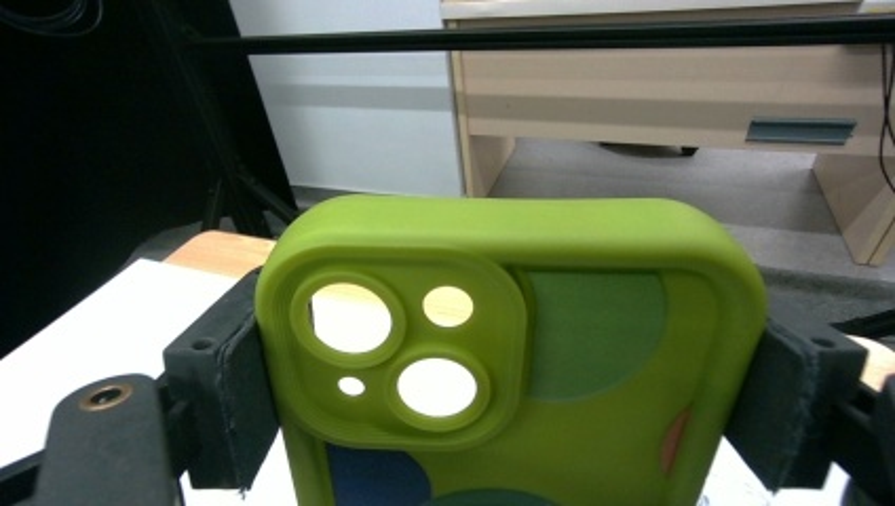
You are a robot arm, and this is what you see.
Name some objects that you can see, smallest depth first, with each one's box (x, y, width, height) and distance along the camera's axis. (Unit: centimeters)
- white paper sheet: [0, 259, 296, 247]; 49.1 cm
- wooden desk: [165, 232, 730, 158]; 60.4 cm
- wooden desk: [443, 0, 452, 266]; 117.5 cm

